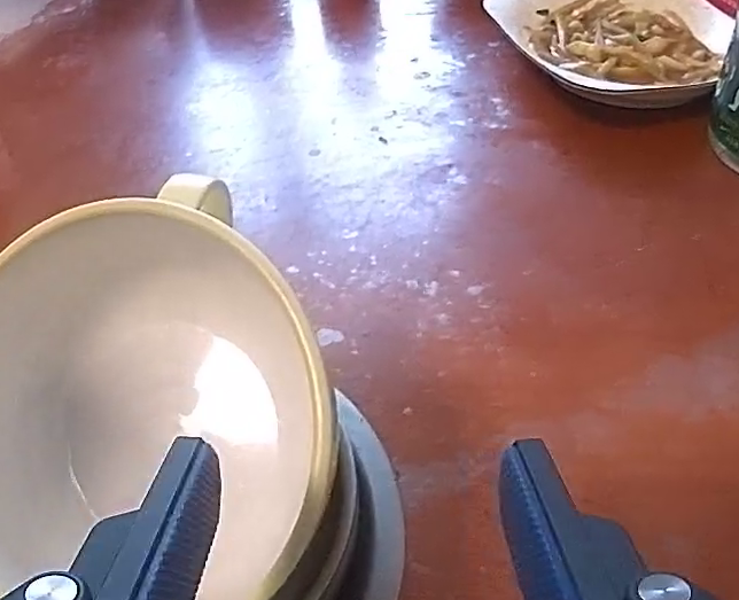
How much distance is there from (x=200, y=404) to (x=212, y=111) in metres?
0.305

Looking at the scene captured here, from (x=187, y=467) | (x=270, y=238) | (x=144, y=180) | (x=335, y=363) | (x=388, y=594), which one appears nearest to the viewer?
(x=187, y=467)

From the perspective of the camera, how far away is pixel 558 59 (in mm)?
416

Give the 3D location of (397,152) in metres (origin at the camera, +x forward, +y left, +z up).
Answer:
(0.385, -0.016, 0.081)

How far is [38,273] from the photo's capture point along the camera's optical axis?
0.179 metres

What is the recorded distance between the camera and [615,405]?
253 millimetres

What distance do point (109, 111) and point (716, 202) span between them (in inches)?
15.58

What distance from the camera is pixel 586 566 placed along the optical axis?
0.278 ft

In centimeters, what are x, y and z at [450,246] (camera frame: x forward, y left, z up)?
(32.6, -3.7, 2.5)

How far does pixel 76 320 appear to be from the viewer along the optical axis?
7.41 inches

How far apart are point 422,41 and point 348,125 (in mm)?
120

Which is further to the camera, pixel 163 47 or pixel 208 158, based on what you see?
pixel 163 47

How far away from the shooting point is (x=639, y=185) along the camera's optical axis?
34.4 centimetres

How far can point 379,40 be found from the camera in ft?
1.622

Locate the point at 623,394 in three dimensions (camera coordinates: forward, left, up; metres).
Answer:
(0.256, -0.096, -0.036)

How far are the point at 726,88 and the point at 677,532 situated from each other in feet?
0.765

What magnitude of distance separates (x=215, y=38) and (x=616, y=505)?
18.39 inches

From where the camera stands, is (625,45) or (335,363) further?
(625,45)

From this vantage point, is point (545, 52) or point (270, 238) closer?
point (270, 238)

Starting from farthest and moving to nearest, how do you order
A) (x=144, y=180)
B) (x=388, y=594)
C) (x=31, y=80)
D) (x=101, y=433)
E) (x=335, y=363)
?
(x=31, y=80) > (x=144, y=180) > (x=335, y=363) > (x=101, y=433) > (x=388, y=594)

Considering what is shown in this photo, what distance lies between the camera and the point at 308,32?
20.45 inches

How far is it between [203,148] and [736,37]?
30.7 centimetres

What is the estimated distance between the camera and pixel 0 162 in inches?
17.29
